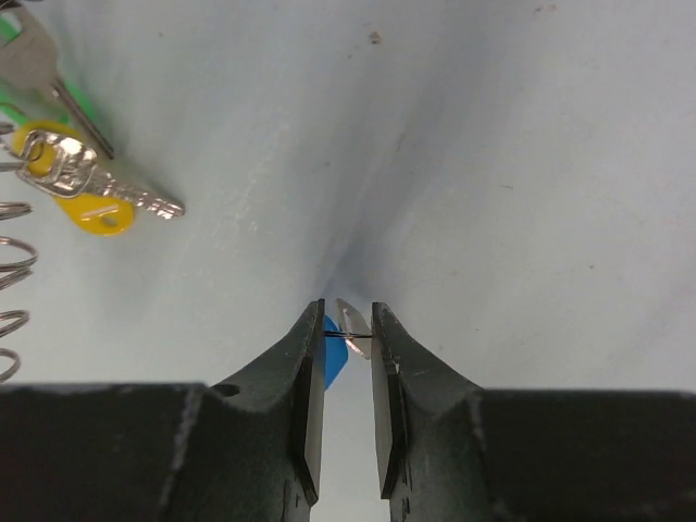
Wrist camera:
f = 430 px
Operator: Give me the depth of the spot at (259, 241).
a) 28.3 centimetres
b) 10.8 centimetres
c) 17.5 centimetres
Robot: c)
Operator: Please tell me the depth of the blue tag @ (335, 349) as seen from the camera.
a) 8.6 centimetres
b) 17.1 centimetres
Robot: b)
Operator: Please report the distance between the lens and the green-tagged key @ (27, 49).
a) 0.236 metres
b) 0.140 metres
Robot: b)
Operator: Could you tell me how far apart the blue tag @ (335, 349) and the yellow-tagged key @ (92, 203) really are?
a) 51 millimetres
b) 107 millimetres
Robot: b)
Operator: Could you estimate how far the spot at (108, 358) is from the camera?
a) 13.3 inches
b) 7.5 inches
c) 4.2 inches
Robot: b)
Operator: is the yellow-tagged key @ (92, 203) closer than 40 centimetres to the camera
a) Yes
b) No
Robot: a)
